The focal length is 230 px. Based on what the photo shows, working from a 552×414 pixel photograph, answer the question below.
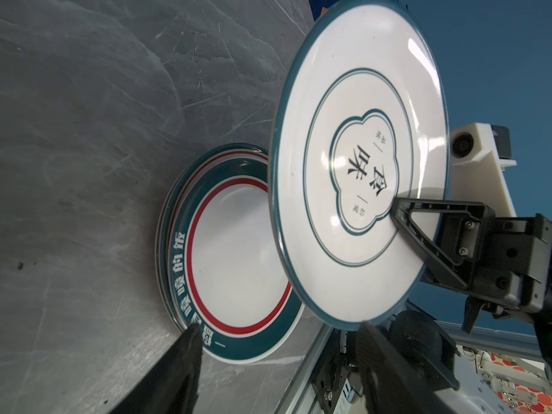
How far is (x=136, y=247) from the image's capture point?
0.19 m

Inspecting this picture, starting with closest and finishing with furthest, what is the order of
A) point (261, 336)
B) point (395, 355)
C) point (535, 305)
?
point (395, 355)
point (535, 305)
point (261, 336)

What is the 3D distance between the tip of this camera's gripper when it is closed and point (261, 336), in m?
0.15

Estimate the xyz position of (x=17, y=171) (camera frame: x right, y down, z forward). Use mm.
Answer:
(-159, -21, 147)

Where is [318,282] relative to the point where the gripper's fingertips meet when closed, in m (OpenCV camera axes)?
(0.022, -0.012, 0.030)

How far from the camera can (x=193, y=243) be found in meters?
0.19

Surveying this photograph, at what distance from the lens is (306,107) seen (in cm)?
11.0

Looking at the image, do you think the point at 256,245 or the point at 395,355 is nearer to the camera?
the point at 395,355

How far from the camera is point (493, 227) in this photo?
0.602 ft

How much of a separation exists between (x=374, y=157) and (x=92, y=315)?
0.22 meters

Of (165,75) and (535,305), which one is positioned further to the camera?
(165,75)

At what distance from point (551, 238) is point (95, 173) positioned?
0.33m

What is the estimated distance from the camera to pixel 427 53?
165mm

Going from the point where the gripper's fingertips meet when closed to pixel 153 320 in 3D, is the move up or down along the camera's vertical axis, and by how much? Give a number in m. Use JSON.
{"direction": "down", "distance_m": 0.036}

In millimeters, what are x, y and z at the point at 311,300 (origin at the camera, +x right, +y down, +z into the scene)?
(18, 44, 118)

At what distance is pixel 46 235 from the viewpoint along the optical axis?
153mm

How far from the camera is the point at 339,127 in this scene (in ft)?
0.44

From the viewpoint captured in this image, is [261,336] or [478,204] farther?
[261,336]

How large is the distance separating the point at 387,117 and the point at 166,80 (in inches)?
7.92

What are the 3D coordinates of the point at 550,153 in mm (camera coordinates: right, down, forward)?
(487, -90, 398)

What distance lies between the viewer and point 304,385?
0.31m

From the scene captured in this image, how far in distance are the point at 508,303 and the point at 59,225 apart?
1.000 ft

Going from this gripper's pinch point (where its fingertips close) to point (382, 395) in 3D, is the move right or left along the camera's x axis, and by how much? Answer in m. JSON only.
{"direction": "right", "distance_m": 0.035}

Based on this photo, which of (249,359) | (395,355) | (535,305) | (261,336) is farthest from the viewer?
(261,336)

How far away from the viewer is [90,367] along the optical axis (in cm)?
16.1

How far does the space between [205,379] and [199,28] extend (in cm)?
33.6
